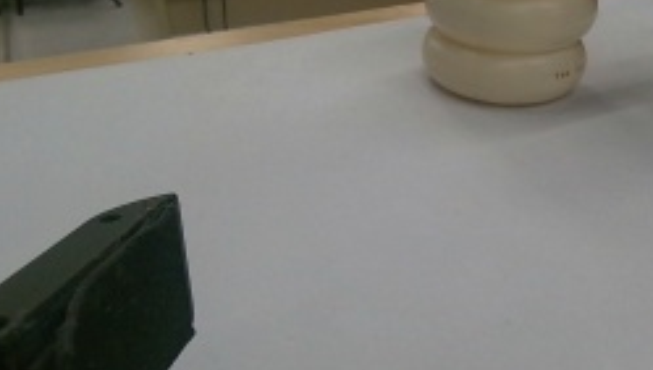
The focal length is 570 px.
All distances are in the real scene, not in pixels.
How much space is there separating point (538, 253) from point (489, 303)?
0.123 feet

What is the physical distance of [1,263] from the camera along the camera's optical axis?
0.757 ft

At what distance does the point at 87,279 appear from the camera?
0.072 metres

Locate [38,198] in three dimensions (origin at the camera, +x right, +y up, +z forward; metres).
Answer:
(-0.124, -0.006, 0.268)

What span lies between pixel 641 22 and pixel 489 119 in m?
0.259

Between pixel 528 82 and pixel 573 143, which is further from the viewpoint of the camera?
pixel 528 82

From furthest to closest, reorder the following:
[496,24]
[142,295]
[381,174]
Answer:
1. [496,24]
2. [381,174]
3. [142,295]

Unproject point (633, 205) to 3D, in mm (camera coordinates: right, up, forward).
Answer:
(139, -9, 242)

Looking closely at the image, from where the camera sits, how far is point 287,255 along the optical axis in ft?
0.741

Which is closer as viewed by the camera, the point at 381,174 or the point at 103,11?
the point at 381,174

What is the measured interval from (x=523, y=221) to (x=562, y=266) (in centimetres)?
3.1

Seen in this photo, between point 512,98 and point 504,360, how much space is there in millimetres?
190

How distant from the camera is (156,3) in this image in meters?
1.550

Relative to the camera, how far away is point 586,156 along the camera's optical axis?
0.920ft

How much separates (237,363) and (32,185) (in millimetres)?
152

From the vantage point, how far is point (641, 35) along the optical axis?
0.440 metres

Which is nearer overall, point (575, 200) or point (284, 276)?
point (284, 276)

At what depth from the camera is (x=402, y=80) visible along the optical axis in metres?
0.370

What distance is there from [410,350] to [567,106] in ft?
0.710

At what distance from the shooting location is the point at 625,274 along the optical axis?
0.672 ft

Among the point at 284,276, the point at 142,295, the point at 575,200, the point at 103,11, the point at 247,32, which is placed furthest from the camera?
the point at 103,11

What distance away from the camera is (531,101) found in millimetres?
324

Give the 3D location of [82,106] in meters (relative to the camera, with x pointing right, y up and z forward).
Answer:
(-0.138, 0.045, 0.351)
